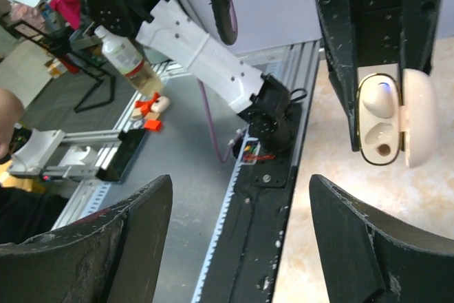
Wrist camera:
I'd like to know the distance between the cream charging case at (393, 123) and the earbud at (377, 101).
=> The distance is about 1.6 cm.
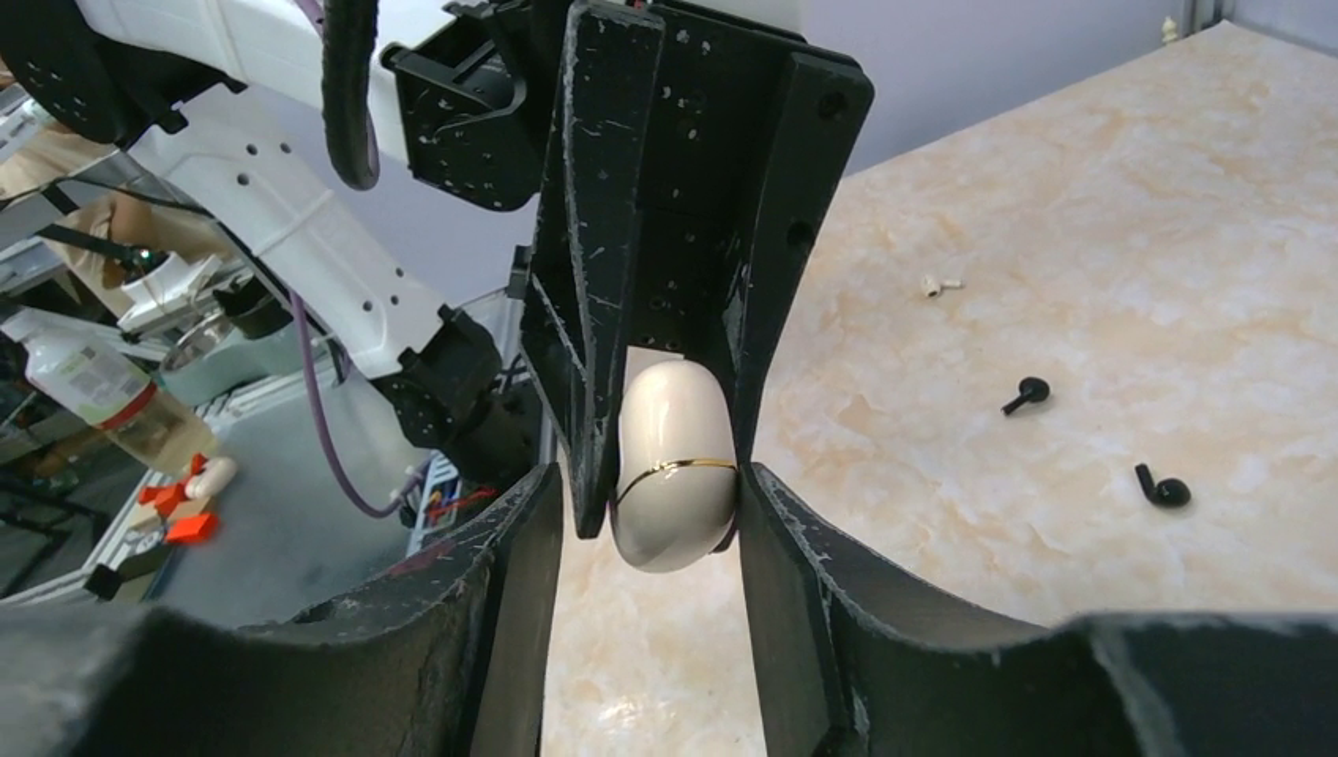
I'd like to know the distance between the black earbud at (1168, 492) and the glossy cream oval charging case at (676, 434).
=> The distance is about 33.9 cm.
